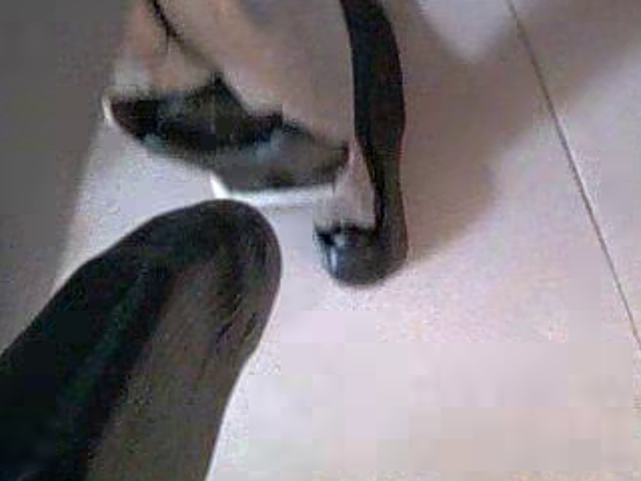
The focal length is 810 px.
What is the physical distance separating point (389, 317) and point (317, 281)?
6.1 cm

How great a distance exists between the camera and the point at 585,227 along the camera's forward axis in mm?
575

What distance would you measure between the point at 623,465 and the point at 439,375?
0.161m

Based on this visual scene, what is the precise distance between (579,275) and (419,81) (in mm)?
186

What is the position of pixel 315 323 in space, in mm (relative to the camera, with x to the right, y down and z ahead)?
(-2, 62, 630)

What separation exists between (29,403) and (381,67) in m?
0.512

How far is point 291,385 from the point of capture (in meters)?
0.644

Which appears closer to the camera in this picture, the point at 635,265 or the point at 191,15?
the point at 191,15

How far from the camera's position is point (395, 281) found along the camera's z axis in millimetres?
614

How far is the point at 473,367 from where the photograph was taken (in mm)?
619

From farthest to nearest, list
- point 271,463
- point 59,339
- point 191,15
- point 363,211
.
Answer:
point 271,463 > point 363,211 > point 191,15 > point 59,339

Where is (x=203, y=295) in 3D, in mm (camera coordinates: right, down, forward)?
(-11, 5, 85)

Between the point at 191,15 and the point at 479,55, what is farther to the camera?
the point at 479,55

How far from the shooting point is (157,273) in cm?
8.0

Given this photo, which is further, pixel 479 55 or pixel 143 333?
pixel 479 55

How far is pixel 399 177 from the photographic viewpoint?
583 millimetres

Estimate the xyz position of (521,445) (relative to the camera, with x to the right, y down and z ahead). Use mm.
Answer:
(157, 160, 630)

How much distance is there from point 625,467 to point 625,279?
0.505ft

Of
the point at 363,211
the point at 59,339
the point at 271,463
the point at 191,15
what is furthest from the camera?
the point at 271,463

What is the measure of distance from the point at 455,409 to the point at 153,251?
0.576 metres

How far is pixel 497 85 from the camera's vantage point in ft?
1.849

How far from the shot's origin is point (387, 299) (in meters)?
0.618

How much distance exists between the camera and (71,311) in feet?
0.248
